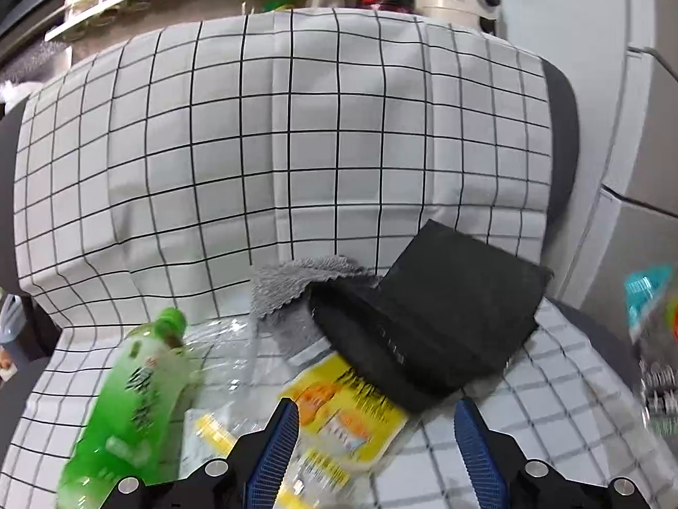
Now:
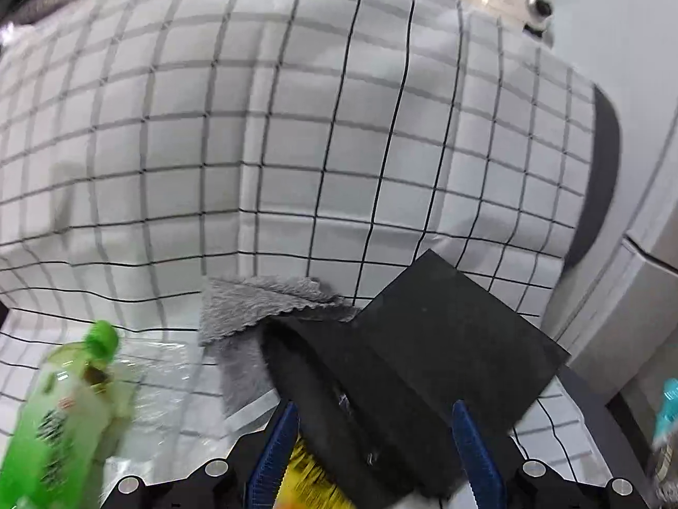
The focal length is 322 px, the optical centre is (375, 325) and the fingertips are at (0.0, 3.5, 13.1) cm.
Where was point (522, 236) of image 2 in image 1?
[504, 197]
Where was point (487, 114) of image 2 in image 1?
[455, 105]
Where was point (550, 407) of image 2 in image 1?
[557, 334]
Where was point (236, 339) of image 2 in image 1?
[284, 312]
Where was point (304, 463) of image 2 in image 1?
[356, 383]
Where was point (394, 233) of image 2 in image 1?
[399, 210]
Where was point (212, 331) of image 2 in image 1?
[264, 307]
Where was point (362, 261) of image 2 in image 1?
[377, 236]
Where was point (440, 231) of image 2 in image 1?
[436, 203]
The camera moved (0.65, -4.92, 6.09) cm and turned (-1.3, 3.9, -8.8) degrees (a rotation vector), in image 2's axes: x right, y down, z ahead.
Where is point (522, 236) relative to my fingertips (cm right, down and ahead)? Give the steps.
In image 1: (504, 197)
Lens distortion: too large to triangulate
Depth ≈ 29.3 cm
Right of the camera ≈ 15.0 cm
Down from the camera ≈ -9.0 cm
From the fingertips = (right, down, depth) − fingertips = (15.0, -9.0, 29.3) − (0.0, 3.5, 13.1) = (15.0, -12.5, 16.2) cm
Between the fingers? no
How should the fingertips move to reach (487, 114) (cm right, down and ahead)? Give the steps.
In image 1: (455, 105)
Lens distortion: too large to triangulate
Depth ≈ 22.6 cm
Right of the camera ≈ 9.9 cm
Down from the camera ≈ -18.5 cm
From the fingertips = (right, down, depth) − fingertips = (9.9, -18.5, 22.6) − (0.0, 3.5, 13.1) = (9.9, -22.0, 9.5) cm
Between the fingers? no
